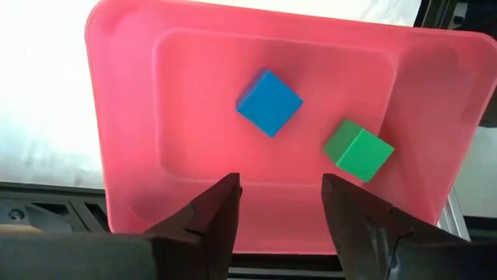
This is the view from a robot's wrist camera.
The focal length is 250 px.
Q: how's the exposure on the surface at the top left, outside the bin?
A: It's very bright and looks close to washed out.
Q: Where along the depth axis is the red tray @ column 124, row 117, counting from the camera in centimeters? Just the number.
A: 13.8
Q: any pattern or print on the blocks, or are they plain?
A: The blocks look plain, with solid colours and no visible print.
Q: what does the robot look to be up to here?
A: It looks like the gripper is over a bin, probably to pick up or place blocks.
Q: Grasp planning: width of the blue cube @ column 269, row 103 in centimeters? Just the number.
A: 3.2
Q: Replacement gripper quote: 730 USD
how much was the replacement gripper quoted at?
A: The replacement gripper was quoted at 730 USD.
